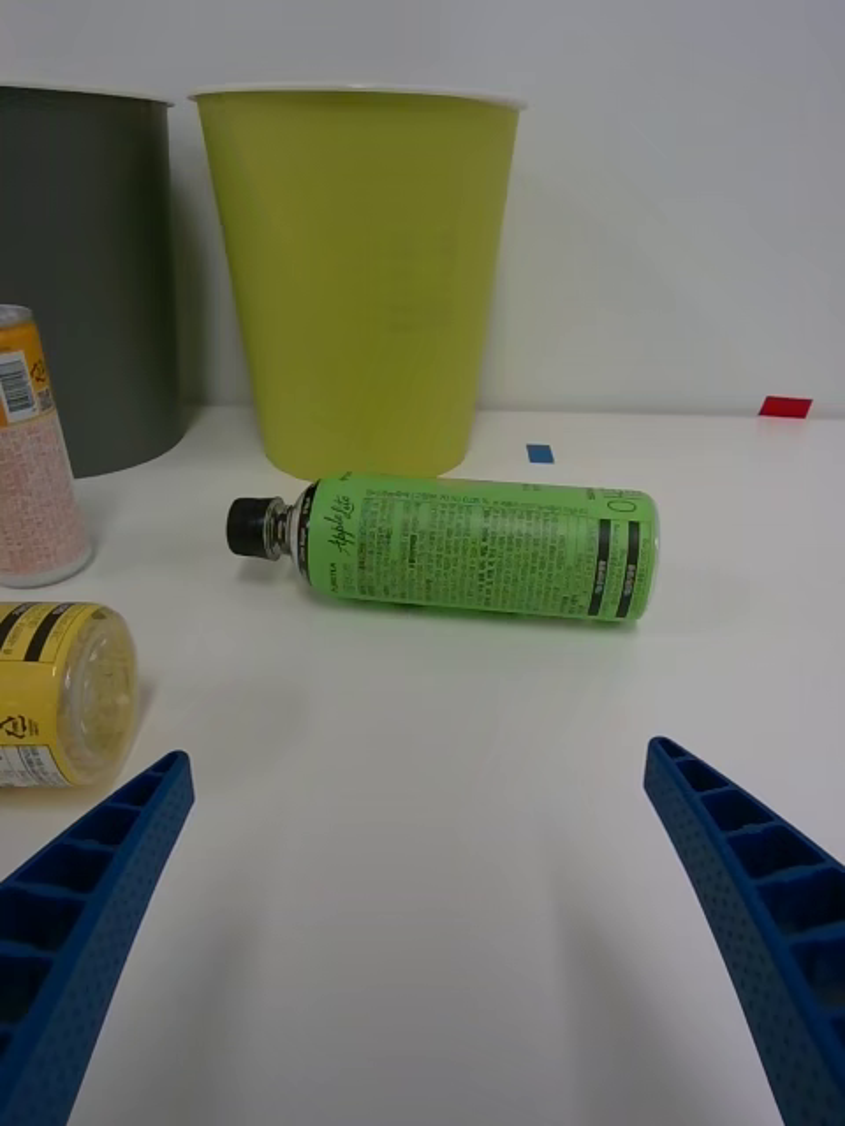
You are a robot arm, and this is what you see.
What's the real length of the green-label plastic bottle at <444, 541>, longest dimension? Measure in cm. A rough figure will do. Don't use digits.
twenty centimetres
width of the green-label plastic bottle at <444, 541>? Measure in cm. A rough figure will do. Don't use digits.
six centimetres
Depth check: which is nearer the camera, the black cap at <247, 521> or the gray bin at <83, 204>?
the black cap
